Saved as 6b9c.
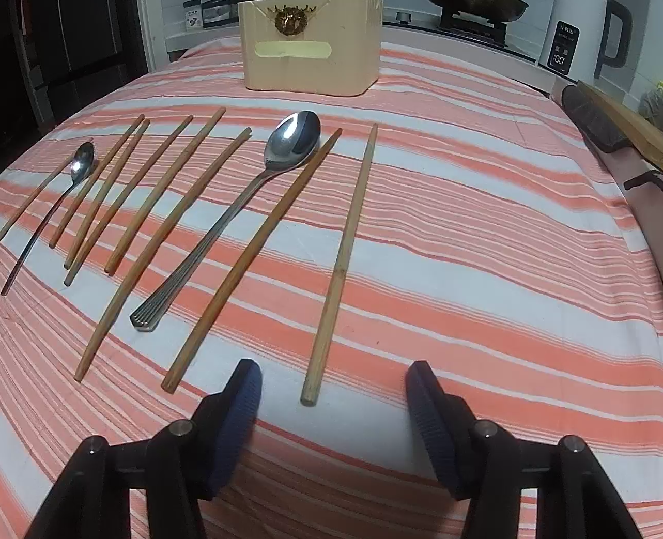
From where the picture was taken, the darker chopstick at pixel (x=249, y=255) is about sixteen centimetres away.
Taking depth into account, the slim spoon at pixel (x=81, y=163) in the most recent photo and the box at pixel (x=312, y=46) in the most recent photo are twenty-seven centimetres apart.
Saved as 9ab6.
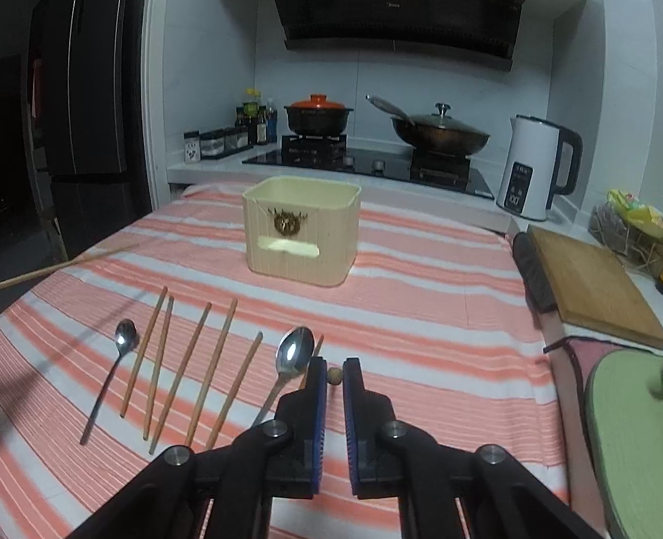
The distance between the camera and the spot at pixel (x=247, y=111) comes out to one hundred eighteen centimetres.
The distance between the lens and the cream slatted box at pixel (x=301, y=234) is forty-four centimetres.
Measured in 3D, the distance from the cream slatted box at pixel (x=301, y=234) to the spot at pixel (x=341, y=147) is seventy-five centimetres.
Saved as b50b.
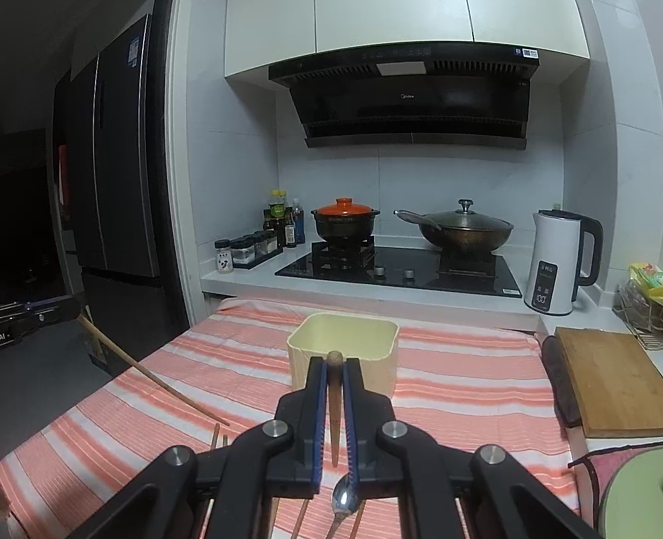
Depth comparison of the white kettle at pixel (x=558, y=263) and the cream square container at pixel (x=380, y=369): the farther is the white kettle.
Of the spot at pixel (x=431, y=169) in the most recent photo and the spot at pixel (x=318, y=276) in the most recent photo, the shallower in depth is the spot at pixel (x=318, y=276) in the most recent photo.
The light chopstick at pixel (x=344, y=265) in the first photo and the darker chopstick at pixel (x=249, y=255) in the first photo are five centimetres apart.
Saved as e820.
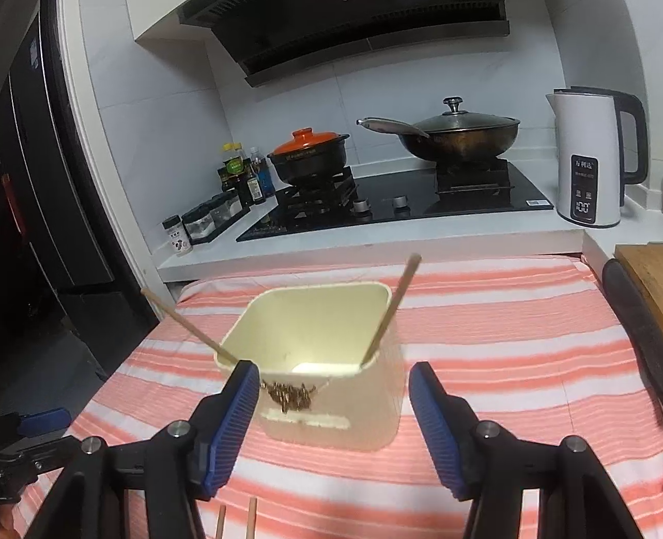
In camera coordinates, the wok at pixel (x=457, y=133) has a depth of fifty-eight centimetres.
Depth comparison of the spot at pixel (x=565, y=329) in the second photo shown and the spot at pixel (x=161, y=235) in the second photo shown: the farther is the spot at pixel (x=161, y=235) in the second photo shown.
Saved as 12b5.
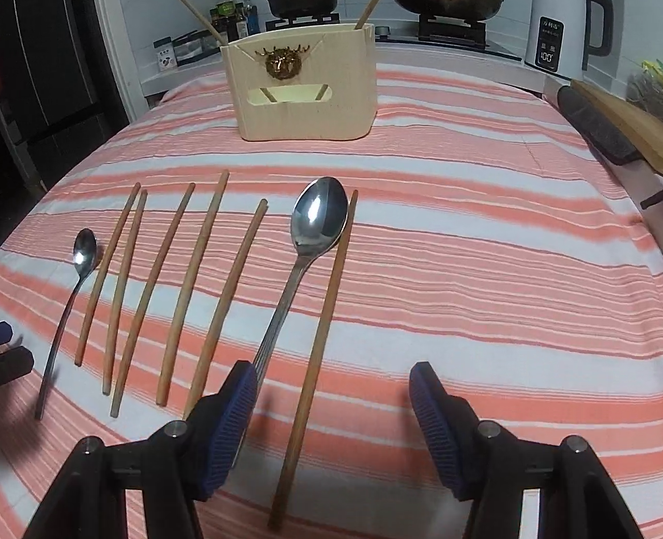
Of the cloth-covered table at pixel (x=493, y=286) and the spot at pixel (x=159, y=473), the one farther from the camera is the cloth-covered table at pixel (x=493, y=286).
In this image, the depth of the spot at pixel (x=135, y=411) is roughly fourteen centimetres.
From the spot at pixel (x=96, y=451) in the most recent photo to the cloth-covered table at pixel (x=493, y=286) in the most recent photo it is twenty-one centimetres.
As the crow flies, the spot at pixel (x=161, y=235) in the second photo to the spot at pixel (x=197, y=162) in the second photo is forty-seven centimetres.
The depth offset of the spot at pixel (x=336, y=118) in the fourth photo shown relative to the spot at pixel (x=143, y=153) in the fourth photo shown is twenty-six centimetres.
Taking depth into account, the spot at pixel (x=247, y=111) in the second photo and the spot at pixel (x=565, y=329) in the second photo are one hundred thirty centimetres apart.
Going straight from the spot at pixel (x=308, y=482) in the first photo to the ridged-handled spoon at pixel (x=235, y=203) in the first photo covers sixteen centimetres.
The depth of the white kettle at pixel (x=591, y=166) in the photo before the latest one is thirty-seven centimetres.
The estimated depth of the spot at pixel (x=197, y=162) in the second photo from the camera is ninety-seven centimetres.
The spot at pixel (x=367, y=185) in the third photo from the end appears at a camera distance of one hundred thirty-two centimetres.
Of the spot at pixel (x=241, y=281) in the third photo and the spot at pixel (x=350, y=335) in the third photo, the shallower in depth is the spot at pixel (x=350, y=335) in the third photo.
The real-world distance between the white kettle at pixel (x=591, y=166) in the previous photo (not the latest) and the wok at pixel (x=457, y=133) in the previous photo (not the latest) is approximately twenty-nine centimetres.
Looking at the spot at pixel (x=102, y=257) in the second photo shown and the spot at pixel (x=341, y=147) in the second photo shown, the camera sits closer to the spot at pixel (x=102, y=257) in the second photo shown.
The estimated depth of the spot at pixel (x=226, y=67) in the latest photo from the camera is twenty-nine centimetres.
